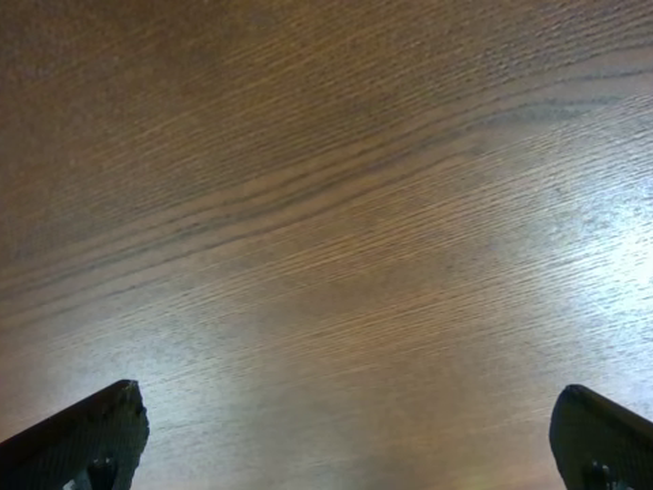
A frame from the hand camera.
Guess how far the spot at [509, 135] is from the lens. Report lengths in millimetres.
200 mm.

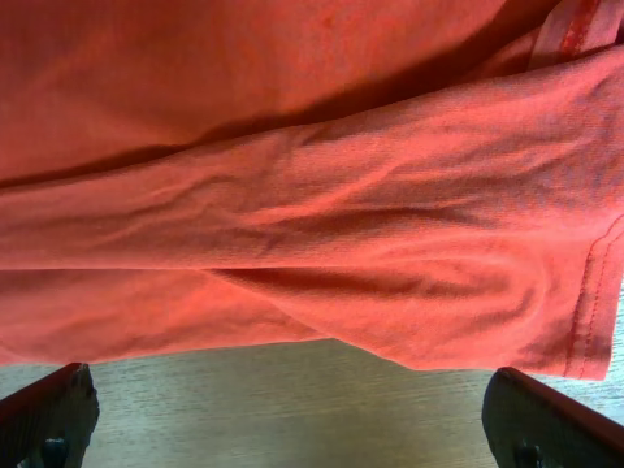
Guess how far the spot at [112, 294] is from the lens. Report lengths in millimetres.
222 mm.

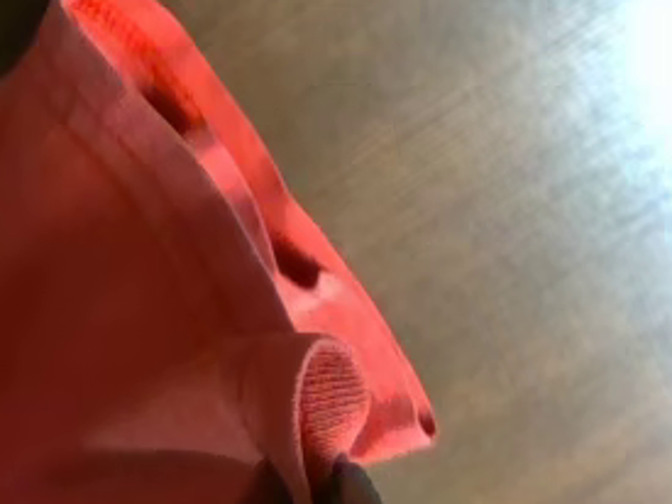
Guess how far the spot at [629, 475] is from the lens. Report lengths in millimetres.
321 mm.

